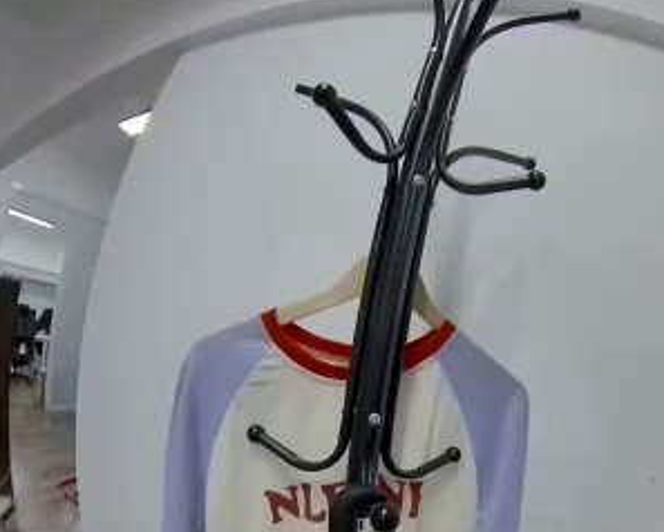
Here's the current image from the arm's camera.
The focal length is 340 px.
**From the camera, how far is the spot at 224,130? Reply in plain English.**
Looks like 105 centimeters.

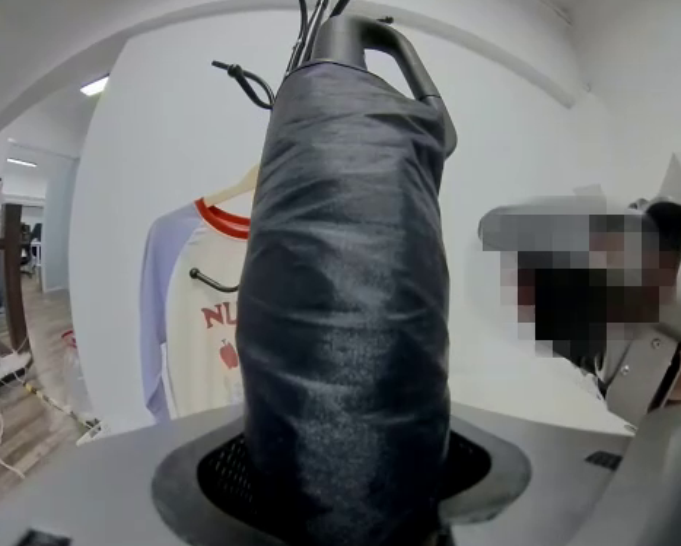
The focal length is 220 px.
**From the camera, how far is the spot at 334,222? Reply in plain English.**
Looks like 6 centimeters.

